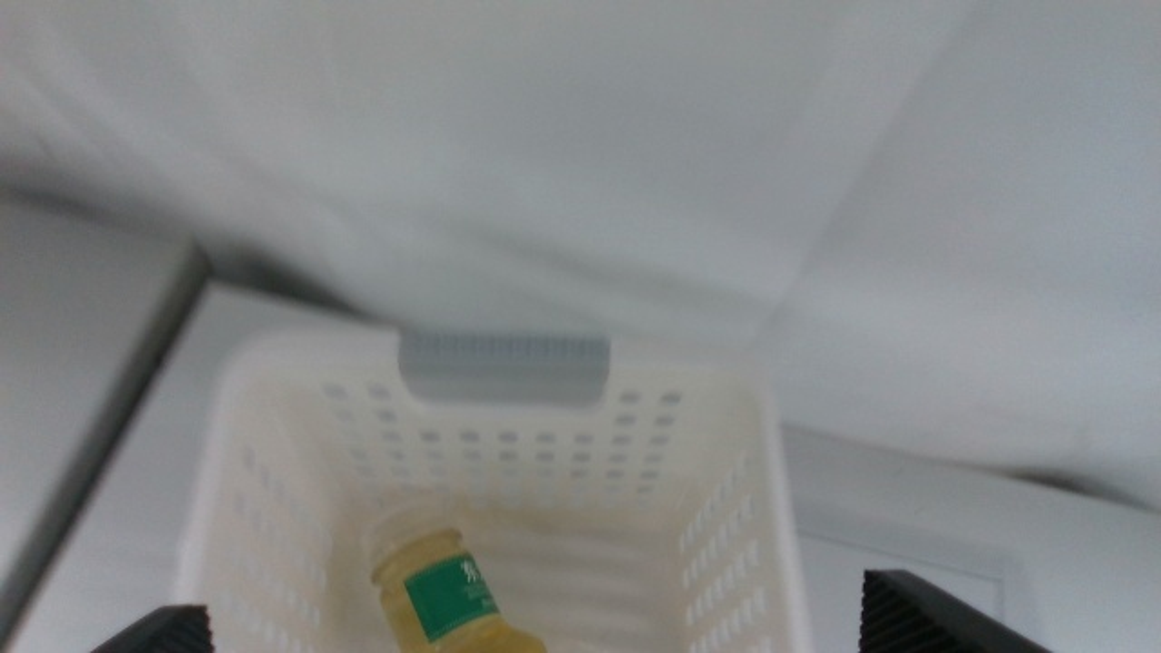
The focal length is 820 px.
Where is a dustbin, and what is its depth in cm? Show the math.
Position in the image: (499, 365)
Endpoints: (196, 490), (786, 490)
Apparent size = 786 - 196 = 590 px
Real size ~ 19.5 cm
Distance = focal length * real size / apparent size = 820 * 19.5 / 590 = 27.1 cm
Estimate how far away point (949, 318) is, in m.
0.295
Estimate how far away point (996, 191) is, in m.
0.232
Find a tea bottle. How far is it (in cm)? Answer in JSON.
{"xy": [445, 590], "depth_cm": 32.6}
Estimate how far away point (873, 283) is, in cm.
28.9
